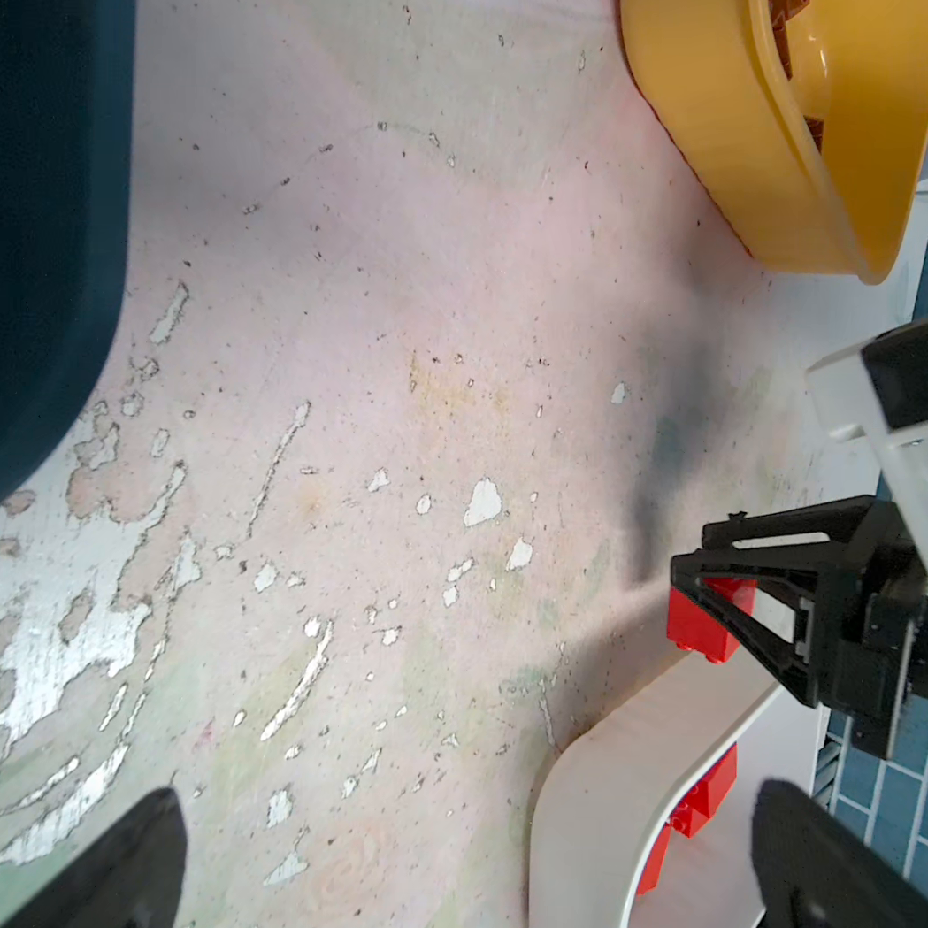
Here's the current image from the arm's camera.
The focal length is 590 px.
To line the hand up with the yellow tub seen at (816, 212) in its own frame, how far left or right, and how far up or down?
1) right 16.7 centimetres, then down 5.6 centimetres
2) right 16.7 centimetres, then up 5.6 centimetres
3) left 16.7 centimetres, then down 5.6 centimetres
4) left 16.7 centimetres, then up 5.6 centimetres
2
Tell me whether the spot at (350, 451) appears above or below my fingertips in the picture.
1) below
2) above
2
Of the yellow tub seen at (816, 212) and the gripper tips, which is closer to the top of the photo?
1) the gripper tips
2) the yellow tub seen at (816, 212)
2
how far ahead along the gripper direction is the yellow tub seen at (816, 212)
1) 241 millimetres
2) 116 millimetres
1
